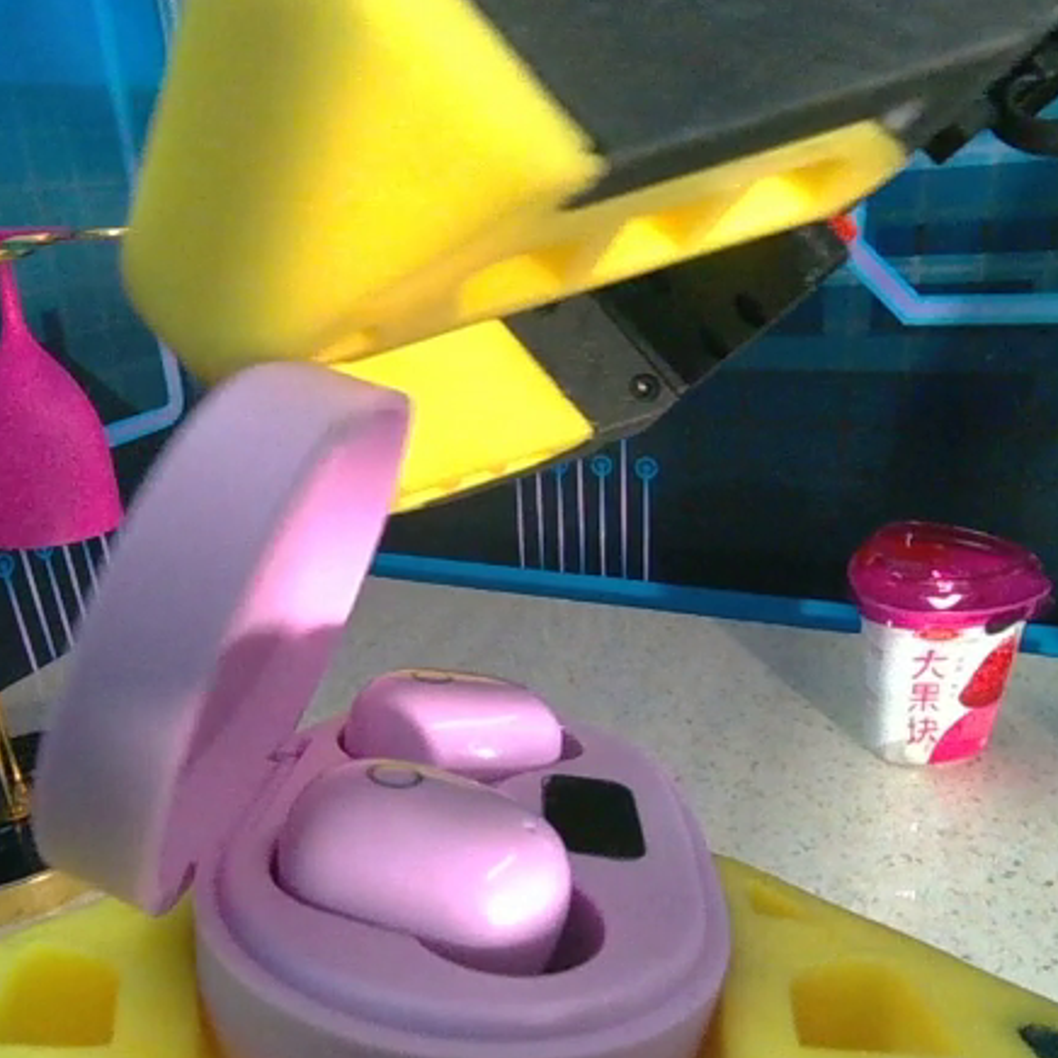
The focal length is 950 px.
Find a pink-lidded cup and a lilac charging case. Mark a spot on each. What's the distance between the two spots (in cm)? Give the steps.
Pink-lidded cup: pixel (945, 636), depth ≈ 45.8 cm
Lilac charging case: pixel (459, 988), depth ≈ 5.4 cm
Offset in the image plane ≈ 24.2 cm
Depth offset = 45.8 - 5.4 = 40.4 cm
Distance = √(offset in the image plane² + depth offset²) = √(24.2² + 40.4²) = 47.1 cm
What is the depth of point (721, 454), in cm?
70.7
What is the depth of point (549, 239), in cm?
6.8
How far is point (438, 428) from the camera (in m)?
0.17
